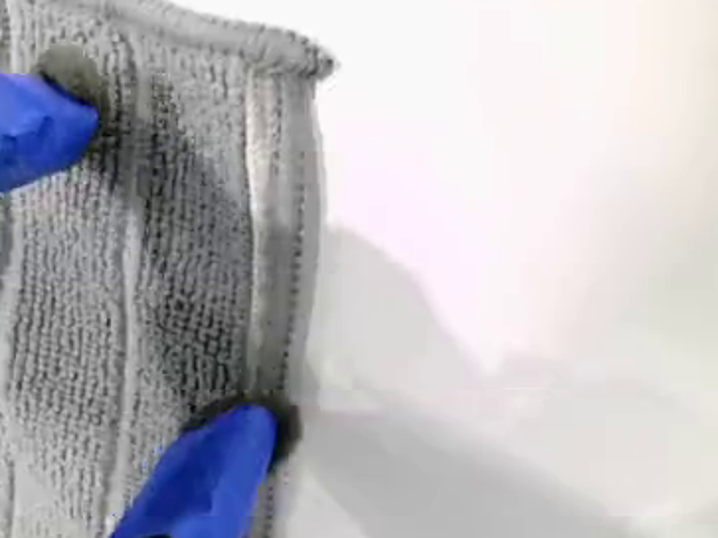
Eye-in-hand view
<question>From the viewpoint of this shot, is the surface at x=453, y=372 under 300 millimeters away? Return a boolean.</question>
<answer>True</answer>
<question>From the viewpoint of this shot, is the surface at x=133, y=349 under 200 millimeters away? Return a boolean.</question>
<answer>True</answer>
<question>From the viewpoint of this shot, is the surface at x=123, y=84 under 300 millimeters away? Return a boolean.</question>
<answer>True</answer>
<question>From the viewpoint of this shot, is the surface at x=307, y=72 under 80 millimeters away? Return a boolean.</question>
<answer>False</answer>
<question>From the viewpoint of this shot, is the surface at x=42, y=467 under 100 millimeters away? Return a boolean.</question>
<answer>False</answer>
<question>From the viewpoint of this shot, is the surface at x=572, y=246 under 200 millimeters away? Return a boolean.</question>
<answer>True</answer>
